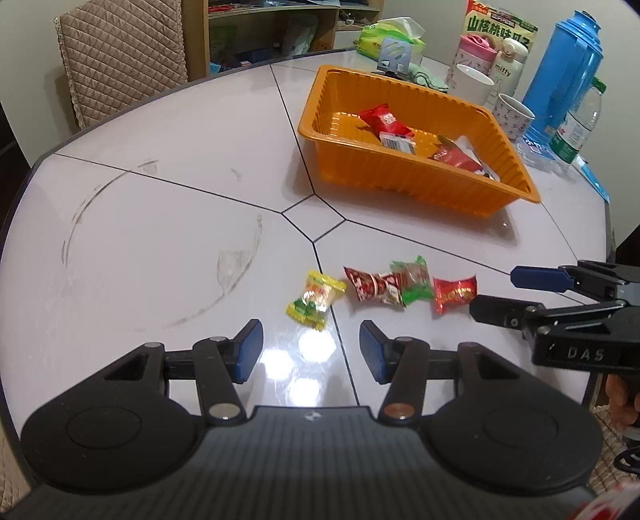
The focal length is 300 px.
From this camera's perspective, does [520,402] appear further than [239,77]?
No

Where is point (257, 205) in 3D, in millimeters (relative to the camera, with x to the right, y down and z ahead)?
(-54, -46, 288)

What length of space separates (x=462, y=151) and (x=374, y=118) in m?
0.132

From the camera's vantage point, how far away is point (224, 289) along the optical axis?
23.4cm

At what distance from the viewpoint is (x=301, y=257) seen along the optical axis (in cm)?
26.0

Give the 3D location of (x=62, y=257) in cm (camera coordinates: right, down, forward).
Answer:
(-25.6, 0.5, 22.5)

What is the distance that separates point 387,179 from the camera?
29.7 cm

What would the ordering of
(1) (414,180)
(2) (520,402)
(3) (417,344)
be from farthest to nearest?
1. (1) (414,180)
2. (3) (417,344)
3. (2) (520,402)

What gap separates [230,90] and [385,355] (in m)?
0.474

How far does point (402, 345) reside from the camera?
0.330 feet

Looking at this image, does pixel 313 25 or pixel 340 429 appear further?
pixel 313 25

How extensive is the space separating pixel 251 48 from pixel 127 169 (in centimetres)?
122.5

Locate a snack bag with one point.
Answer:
(500,28)

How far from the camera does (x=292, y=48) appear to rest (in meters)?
1.121

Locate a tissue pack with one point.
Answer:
[388, 37]

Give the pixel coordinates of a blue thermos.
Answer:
(564, 76)

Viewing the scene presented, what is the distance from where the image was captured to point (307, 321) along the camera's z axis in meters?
0.223

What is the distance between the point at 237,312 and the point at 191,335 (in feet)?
0.135

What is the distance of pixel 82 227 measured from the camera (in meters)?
0.248

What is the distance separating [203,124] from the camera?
1.189 ft

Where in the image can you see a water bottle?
[580,123]

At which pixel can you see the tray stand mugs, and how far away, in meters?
(512, 114), 0.419 meters

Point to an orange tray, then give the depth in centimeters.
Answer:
(400, 184), 30.1 centimeters
